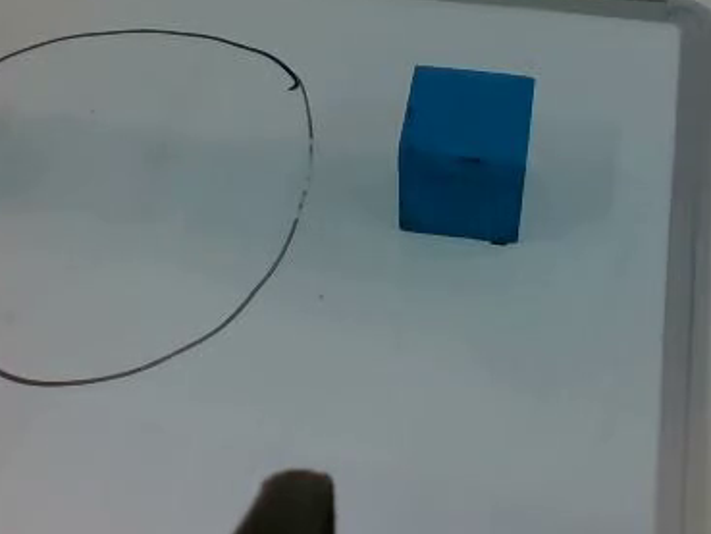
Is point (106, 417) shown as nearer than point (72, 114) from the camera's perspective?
Yes

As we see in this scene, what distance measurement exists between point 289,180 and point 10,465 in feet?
0.535

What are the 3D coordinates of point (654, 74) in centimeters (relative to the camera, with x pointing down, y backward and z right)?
(-8.8, -53.2, 13.6)

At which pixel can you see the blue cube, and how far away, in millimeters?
(465,151), 437 millimeters

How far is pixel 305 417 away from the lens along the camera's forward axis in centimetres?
42.7

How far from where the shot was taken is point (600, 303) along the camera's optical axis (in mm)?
450

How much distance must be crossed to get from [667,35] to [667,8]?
0.020 m

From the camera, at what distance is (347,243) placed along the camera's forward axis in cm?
47.8

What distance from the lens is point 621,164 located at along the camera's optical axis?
0.497 m

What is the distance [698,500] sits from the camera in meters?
0.397

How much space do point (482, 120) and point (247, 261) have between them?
11.1 cm

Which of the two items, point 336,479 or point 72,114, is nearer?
point 336,479

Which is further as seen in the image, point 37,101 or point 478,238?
point 37,101

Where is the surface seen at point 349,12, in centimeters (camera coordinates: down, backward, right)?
(-12.5, -57.3, -0.3)

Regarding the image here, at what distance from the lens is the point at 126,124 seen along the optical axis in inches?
20.98

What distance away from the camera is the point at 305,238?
482mm

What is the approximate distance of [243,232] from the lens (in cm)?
48.6

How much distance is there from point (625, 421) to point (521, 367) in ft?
0.139
